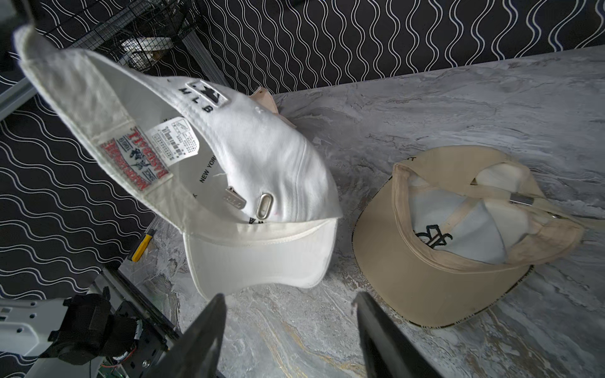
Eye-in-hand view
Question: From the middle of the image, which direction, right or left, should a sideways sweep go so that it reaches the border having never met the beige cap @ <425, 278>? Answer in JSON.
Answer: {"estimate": "left"}

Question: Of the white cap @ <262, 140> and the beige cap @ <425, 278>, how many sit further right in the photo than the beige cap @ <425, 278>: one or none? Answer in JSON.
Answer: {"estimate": "none"}

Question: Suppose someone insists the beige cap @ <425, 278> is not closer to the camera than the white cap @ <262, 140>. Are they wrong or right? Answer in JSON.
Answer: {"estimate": "right"}

